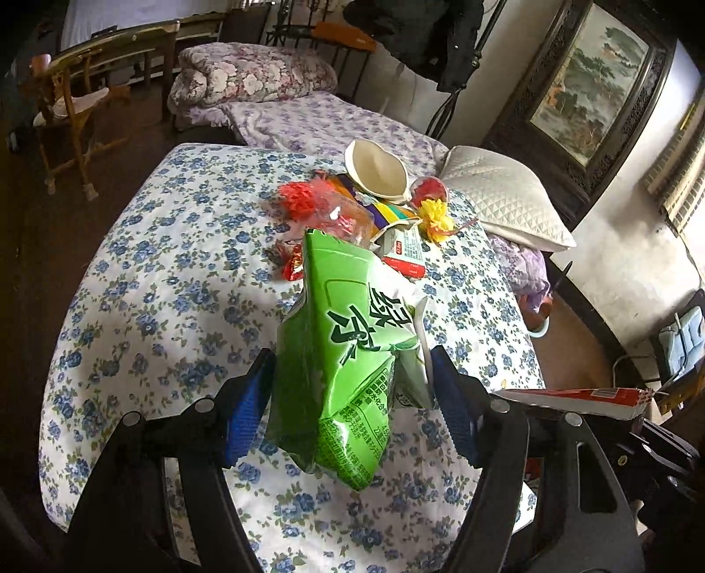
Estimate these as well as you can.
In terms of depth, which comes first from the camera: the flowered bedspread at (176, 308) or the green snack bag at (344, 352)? That would be the green snack bag.
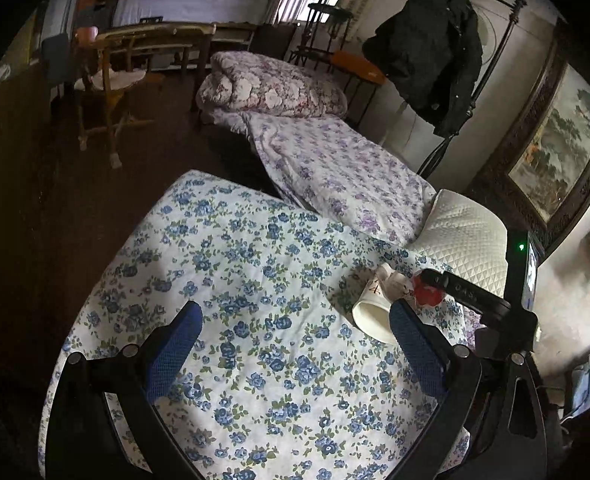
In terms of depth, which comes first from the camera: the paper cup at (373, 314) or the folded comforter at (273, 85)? That would be the paper cup.
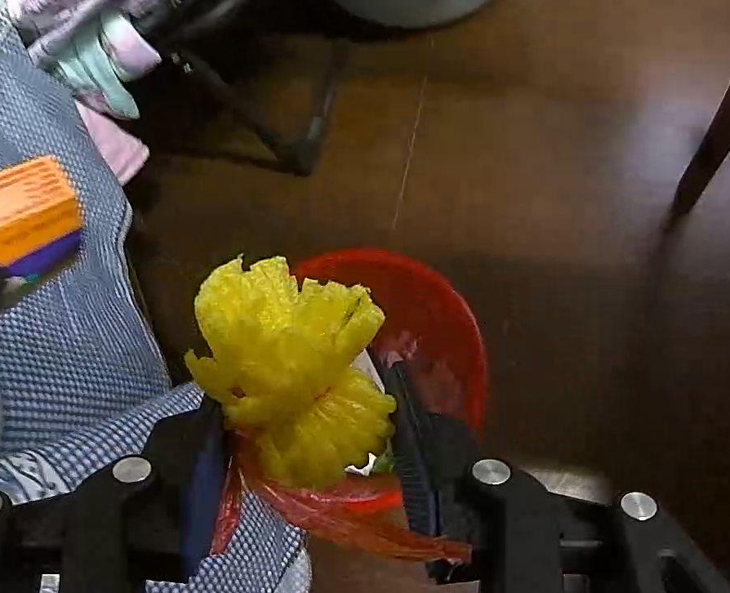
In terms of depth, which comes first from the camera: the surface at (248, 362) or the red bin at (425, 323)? That would be the surface at (248, 362).
